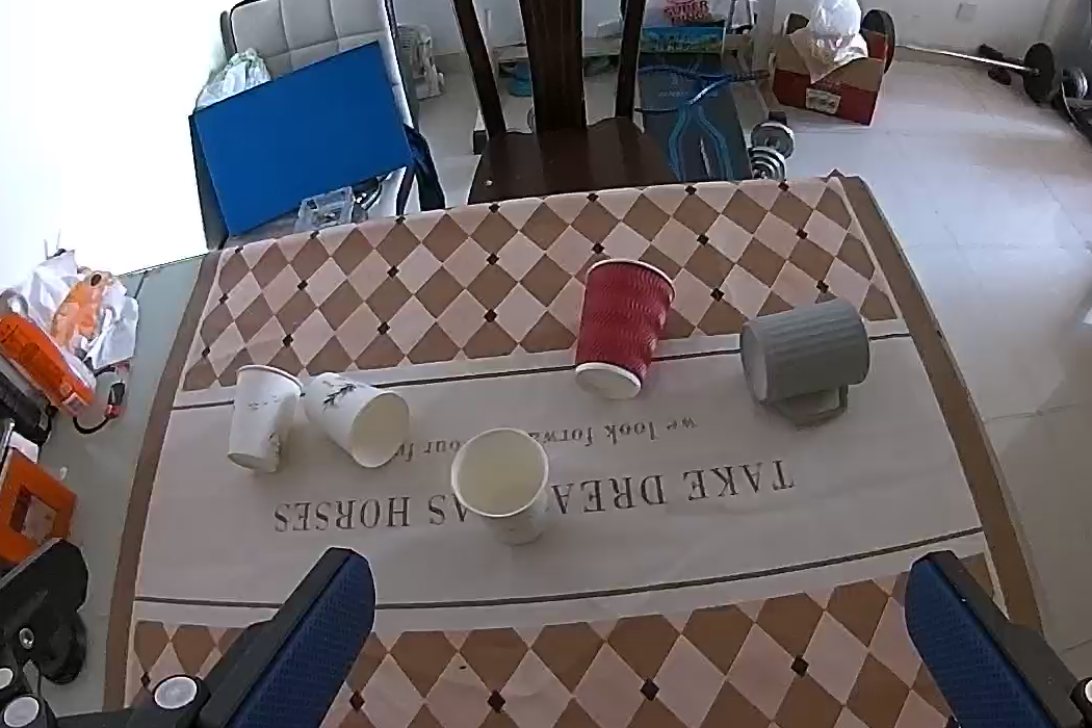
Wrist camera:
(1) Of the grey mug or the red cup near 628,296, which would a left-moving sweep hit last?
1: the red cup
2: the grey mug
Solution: 1: the red cup
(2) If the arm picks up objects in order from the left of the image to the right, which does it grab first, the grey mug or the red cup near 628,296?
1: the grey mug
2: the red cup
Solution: 2: the red cup
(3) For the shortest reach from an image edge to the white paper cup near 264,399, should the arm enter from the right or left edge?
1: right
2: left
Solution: 2: left
